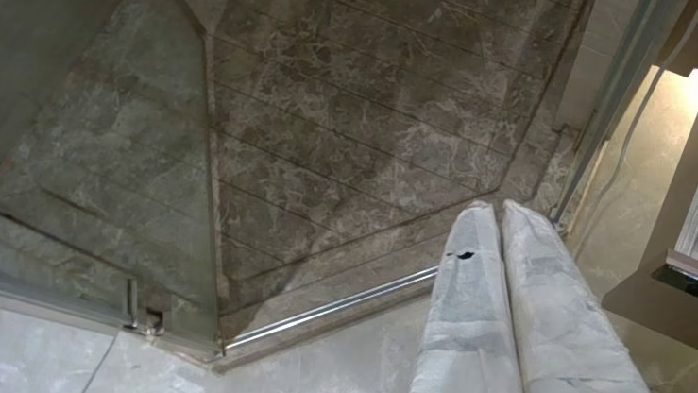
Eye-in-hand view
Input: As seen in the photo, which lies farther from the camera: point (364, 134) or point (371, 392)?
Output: point (364, 134)
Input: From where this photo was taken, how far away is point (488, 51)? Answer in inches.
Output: roughly 38.3 in
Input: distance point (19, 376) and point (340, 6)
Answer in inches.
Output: roughly 27.2 in
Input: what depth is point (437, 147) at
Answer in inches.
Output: roughly 36.1 in
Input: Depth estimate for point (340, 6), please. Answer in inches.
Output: roughly 39.8 in
